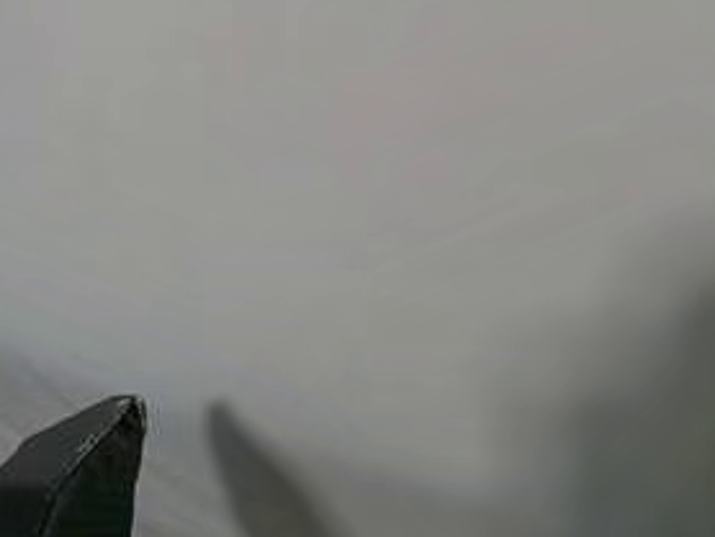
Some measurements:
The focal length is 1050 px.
Input: What's the z-distance of the spot at pixel [507, 6] from the camera (centimetres)? Roughly is fine. Number only.
Output: 13
Input: What's the z-distance of the spot at pixel [423, 3] from the camera (centimetres)? Roughly is fine. Number only.
Output: 13
Input: Depth estimate for the spot at pixel [492, 281], please. Give it in centimetres. Roughly is fine. Number only.
Output: 12
Input: Tell me the distance from the viewpoint to the spot at pixel [525, 471]. Give it in centimetres. Roughly is fine. Number only.
Output: 13
Input: does the spot at pixel [273, 448] sit further than 5.9 cm away from the lens
Reply YES or NO.
Output: YES
